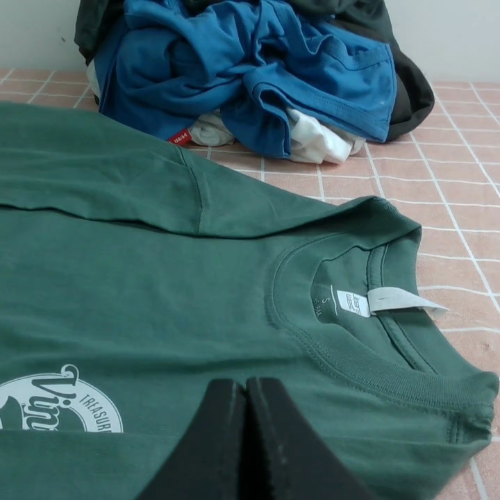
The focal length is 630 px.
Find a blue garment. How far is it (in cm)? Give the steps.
Position in the image: (241, 60)
Edges: (99, 50), (394, 97)
Size in pixels = sqrt((394 - 99)^2 + (97 - 50)^2) = 299 px
Actual size: about 26.1 cm
Distance = focal length * actual size / size in pixels = 630 * 26.1 / 299 = 55.0 cm
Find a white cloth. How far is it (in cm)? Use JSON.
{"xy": [324, 143], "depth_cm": 52.4}
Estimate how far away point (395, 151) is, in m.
0.566
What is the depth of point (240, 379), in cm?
32.0
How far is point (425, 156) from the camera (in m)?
0.559
